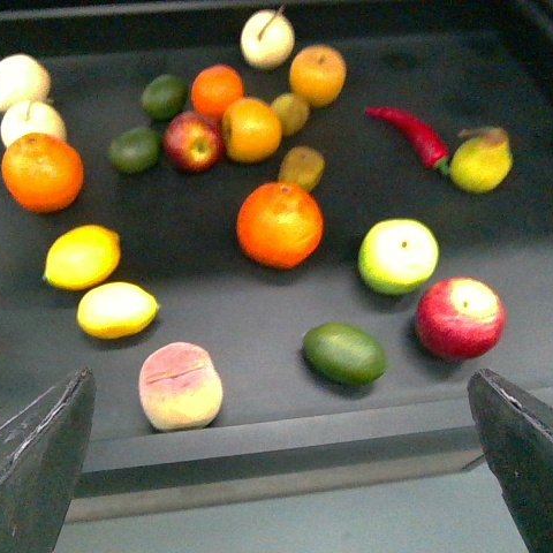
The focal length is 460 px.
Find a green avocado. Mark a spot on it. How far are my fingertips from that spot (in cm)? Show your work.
Where the fingertips would meet: pixel (277, 385), depth ~ 10.0 cm
Green avocado: pixel (345, 354), depth ~ 41.4 cm
Forward = object depth - fingertip depth = 41.4 - 10.0 = 31.4 cm
Right of the fingertips ~ 8.6 cm
Down from the fingertips ~ 4.3 cm
Distance = sqrt(forward**2 + right**2 + down**2) = sqrt(31.4**2 + 8.6**2 + 4.3**2) = 32.8 cm
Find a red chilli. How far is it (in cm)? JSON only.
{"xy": [408, 131], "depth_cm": 64.4}
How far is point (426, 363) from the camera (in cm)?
44.6
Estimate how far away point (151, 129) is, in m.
0.604
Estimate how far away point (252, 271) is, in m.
0.518
